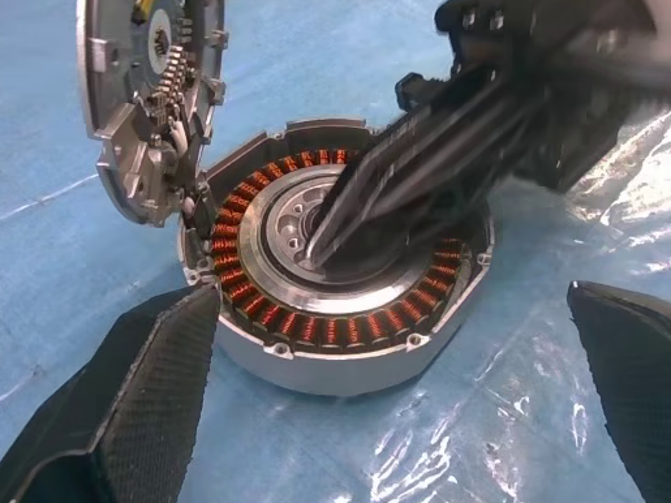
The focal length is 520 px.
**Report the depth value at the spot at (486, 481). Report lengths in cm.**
13.4 cm.

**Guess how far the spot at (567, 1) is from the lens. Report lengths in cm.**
12.4 cm.

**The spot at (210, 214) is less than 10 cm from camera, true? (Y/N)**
N.

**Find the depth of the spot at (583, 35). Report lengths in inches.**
4.8 in.

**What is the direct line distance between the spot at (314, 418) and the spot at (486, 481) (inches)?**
1.9 in.

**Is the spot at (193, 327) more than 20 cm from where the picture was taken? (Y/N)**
N.

